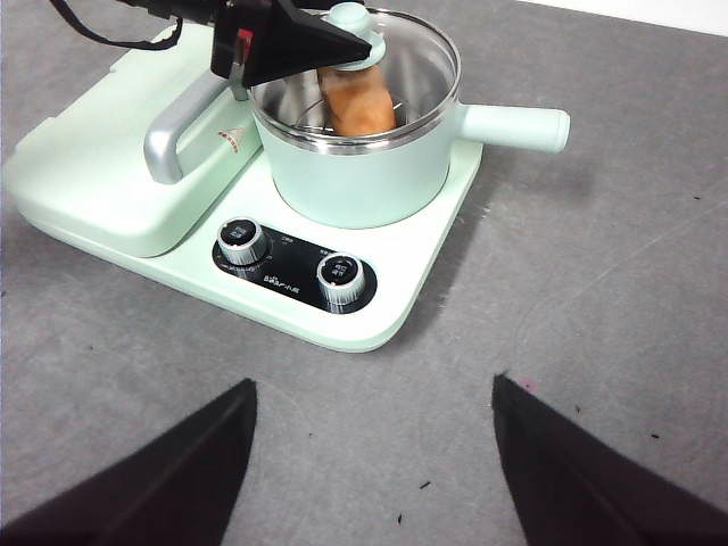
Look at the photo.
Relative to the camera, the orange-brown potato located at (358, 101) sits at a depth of 14.9 in.
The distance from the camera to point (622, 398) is 14.8 in.
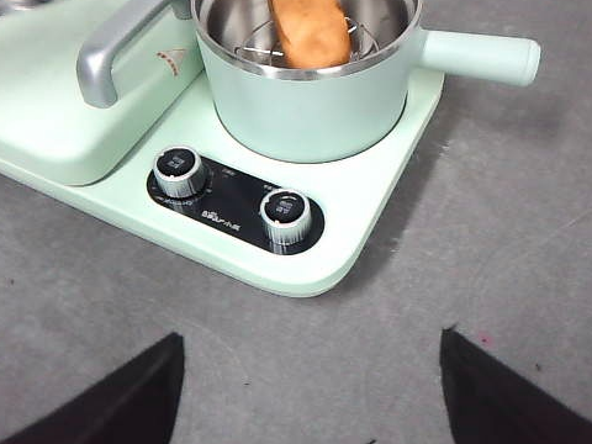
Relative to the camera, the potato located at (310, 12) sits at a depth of 14.7 in.
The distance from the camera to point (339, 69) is 13.3 in.
